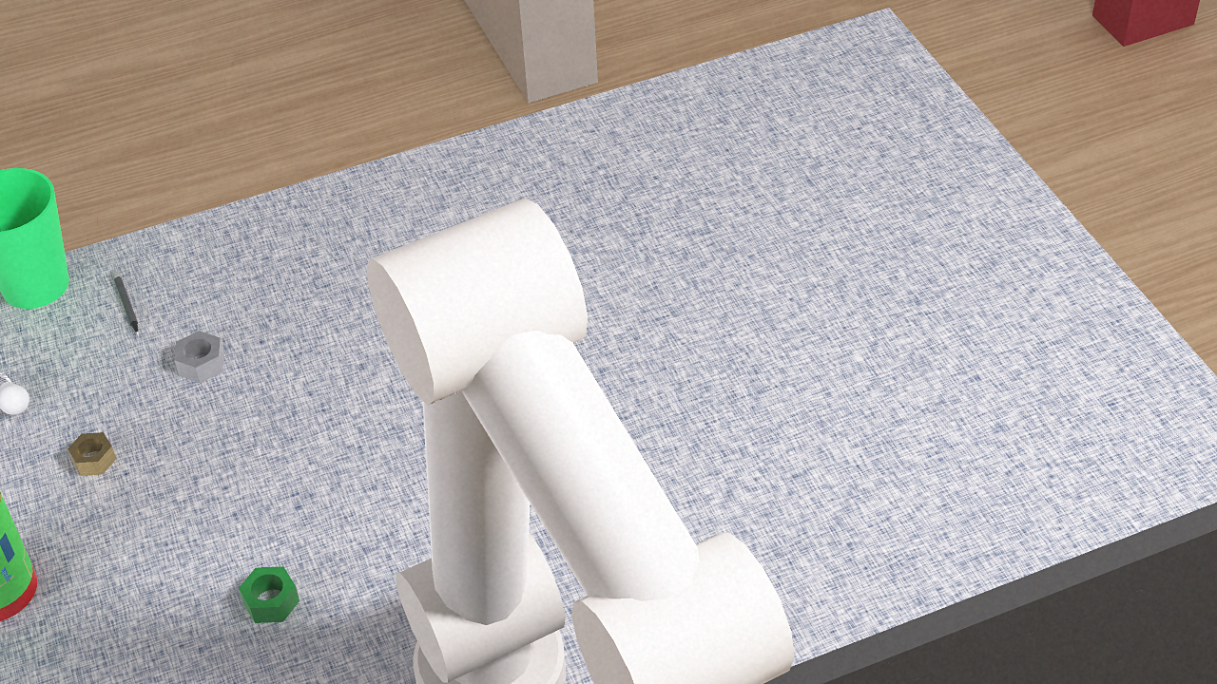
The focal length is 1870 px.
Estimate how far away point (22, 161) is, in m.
3.28
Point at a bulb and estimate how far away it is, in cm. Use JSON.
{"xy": [12, 396], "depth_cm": 159.0}
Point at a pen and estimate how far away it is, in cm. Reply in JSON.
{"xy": [125, 301], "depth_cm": 168.8}
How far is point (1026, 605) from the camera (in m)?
1.25
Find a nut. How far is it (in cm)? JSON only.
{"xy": [197, 349], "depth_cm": 164.1}
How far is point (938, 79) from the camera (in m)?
1.87
